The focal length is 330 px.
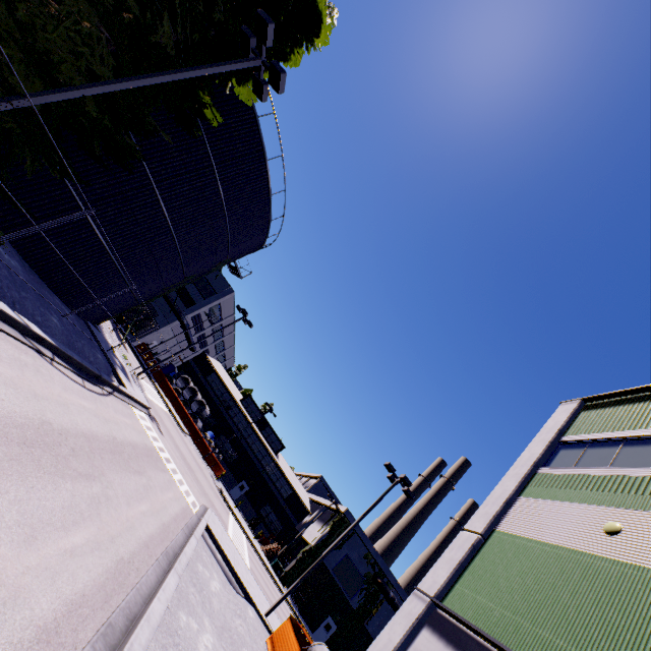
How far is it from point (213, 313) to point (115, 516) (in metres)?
45.6

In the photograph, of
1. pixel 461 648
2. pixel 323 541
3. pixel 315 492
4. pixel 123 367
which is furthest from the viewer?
pixel 315 492

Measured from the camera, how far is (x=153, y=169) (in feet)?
49.1

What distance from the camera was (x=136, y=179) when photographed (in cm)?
1473

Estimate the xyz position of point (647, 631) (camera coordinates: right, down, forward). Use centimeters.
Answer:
(570, 541, 576)

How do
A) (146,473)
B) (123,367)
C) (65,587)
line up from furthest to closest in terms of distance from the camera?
(123,367), (146,473), (65,587)

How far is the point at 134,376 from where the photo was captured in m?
25.0

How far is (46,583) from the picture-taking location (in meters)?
4.39

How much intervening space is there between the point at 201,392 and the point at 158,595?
47672 millimetres

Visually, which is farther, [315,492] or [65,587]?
[315,492]

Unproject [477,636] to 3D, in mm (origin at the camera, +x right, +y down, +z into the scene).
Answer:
(3632, 7421, 7773)

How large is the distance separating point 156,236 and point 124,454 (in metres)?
10.7

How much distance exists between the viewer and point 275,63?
34.5ft

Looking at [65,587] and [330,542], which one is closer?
[65,587]

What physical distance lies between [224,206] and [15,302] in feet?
35.7

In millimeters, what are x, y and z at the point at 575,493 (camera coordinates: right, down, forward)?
(7390, 4982, 9633)

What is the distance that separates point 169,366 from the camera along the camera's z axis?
47781mm

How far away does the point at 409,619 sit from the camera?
929cm

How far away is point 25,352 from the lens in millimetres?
8414

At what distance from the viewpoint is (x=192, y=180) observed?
53.3ft

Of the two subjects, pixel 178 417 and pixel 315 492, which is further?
pixel 315 492

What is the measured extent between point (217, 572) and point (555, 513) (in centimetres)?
1378

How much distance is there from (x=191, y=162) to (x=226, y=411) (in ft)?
138
